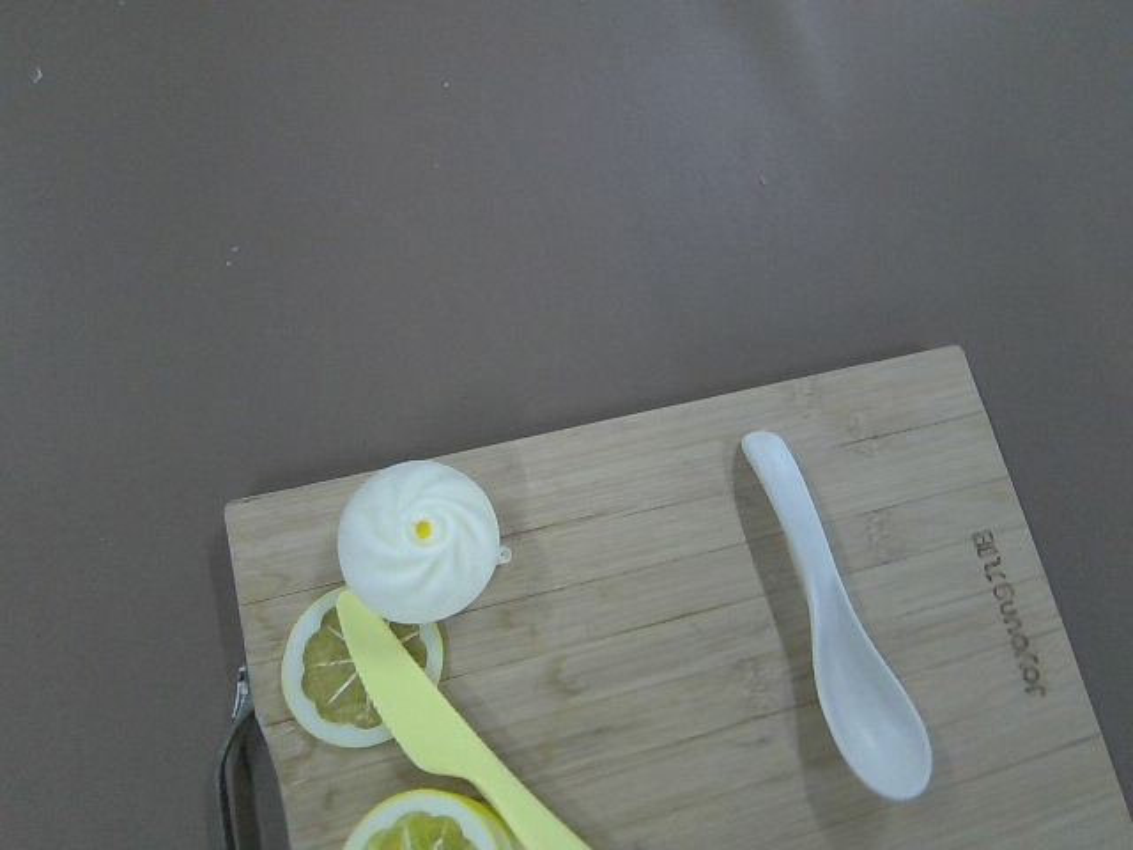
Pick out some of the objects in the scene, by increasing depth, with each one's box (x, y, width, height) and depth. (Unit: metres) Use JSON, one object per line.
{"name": "white round squeeze toy", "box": [338, 460, 172, 163], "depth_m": 0.243}
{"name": "yellow plastic knife", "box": [336, 590, 252, 260], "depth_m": 0.247}
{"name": "lemon slice", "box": [281, 588, 162, 159], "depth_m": 0.252}
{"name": "white spoon", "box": [742, 432, 191, 368], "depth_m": 0.270}
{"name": "wooden cutting board", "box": [227, 347, 906, 503], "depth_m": 0.279}

